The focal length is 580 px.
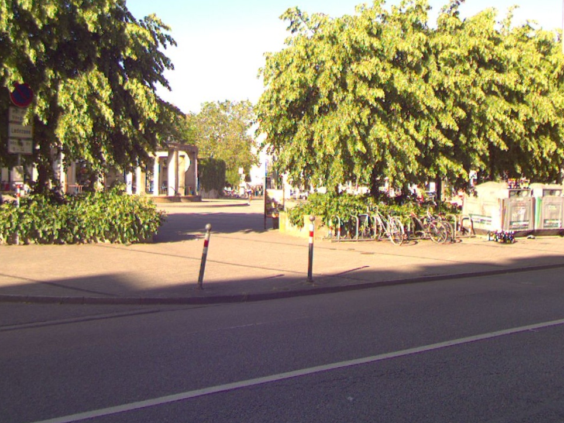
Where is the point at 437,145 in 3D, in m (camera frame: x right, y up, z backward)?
(4.90, 2.01, -18.66)

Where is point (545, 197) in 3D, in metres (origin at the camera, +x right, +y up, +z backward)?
(8.13, 0.46, -18.69)

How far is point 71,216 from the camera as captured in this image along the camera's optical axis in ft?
44.0

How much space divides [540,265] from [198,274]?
23.8 feet

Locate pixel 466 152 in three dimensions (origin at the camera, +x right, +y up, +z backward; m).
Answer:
(5.74, 1.80, -18.56)

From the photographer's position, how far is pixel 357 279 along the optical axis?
992 cm

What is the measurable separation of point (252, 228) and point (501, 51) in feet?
31.1

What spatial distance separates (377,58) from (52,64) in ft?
29.1

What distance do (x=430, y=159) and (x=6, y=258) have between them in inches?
490

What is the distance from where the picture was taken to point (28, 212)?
42.5 feet

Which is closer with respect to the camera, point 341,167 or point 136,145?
point 136,145

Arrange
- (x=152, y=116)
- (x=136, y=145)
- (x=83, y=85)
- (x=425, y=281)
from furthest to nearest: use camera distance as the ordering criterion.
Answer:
(x=136, y=145) → (x=152, y=116) → (x=83, y=85) → (x=425, y=281)

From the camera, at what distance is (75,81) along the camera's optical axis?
12811 millimetres

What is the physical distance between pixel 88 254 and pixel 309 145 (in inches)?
309

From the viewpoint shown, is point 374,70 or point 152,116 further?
point 374,70

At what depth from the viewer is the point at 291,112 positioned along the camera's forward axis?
1725cm

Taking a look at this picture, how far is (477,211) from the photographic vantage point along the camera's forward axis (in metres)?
18.1

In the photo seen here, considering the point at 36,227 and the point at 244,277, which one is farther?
the point at 36,227

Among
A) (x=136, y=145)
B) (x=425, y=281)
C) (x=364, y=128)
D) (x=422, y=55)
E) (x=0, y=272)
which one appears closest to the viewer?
(x=0, y=272)

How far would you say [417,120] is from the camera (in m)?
16.9

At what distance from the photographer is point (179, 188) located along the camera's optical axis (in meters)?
40.7

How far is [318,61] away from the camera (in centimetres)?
1673

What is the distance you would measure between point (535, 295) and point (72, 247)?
874 cm
